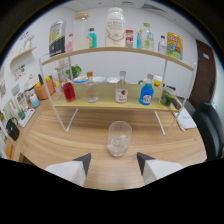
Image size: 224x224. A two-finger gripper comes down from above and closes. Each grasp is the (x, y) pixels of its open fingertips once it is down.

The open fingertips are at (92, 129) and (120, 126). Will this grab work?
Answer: No

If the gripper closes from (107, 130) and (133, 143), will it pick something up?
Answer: Yes

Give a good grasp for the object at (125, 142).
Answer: [[105, 134], [134, 136]]

